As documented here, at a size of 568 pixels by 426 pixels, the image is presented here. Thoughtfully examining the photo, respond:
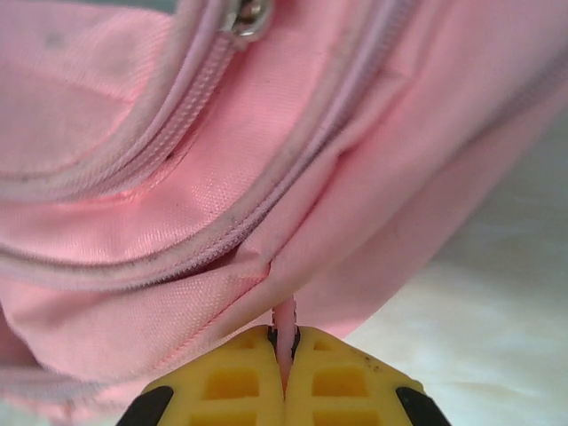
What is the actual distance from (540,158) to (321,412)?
0.444 feet

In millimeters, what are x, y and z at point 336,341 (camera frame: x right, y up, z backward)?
(12, -29, -82)

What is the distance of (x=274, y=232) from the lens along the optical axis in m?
0.108

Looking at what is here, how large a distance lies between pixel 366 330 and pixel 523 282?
0.066 metres

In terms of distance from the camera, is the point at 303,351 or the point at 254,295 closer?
the point at 303,351

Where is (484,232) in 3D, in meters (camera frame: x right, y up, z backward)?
(0.082, -0.006, -0.142)

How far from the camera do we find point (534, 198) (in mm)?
137

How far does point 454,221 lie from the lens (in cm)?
14.0

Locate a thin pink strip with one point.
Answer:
[284,318]

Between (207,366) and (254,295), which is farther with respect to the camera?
(254,295)

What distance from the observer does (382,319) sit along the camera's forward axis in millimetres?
154

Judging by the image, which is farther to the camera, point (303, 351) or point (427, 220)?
point (427, 220)

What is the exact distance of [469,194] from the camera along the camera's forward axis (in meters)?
0.136

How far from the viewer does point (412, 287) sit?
0.150 m

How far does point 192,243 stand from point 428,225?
3.60 inches

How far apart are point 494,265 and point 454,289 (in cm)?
1.8

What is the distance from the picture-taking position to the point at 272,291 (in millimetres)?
105

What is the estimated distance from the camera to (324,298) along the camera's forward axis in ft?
0.489
